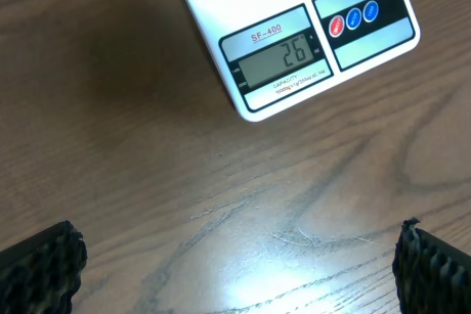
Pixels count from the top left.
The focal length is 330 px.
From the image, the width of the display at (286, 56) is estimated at 2.0cm.
